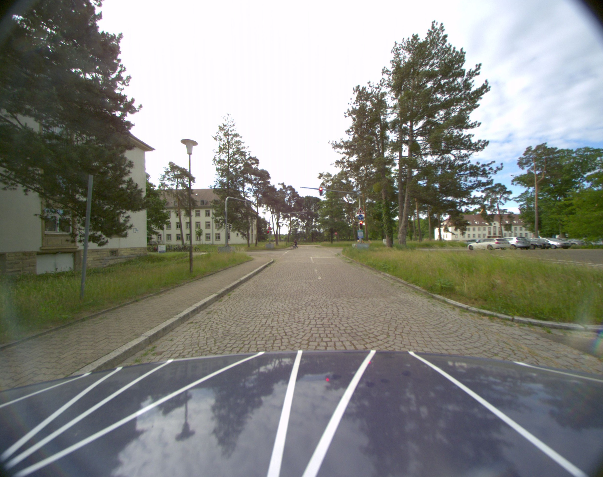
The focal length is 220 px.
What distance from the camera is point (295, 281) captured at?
30.0 ft

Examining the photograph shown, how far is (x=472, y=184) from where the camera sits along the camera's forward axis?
64.7 feet

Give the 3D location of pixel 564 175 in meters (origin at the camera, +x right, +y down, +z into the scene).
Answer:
(70.68, -16.85, 58.72)

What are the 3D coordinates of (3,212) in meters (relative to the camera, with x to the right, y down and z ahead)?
(-17.23, -1.49, 12.45)

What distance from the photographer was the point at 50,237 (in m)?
14.7

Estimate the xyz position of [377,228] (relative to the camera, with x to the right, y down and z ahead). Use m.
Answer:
(15.43, -2.07, 44.25)

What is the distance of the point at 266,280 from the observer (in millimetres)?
9670

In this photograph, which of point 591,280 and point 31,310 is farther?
point 591,280

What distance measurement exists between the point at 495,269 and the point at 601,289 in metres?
2.29

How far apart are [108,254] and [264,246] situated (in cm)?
2867

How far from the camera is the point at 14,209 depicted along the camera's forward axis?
42.5 feet

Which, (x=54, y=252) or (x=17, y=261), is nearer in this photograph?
(x=17, y=261)

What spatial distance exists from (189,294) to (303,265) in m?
8.37

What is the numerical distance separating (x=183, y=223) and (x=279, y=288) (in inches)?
2602

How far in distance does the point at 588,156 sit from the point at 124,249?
10251 cm

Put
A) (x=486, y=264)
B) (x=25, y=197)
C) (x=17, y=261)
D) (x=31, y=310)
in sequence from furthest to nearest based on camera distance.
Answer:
(x=17, y=261) → (x=25, y=197) → (x=486, y=264) → (x=31, y=310)

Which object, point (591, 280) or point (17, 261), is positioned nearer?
point (591, 280)

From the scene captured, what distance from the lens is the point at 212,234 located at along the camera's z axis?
6381 centimetres

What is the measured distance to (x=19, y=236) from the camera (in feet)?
43.0

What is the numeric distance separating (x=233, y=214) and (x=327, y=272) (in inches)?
1117

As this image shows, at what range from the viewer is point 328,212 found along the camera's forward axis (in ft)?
176

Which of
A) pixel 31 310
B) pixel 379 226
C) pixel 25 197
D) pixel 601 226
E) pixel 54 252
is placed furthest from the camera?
pixel 379 226

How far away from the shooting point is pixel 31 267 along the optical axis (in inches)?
537
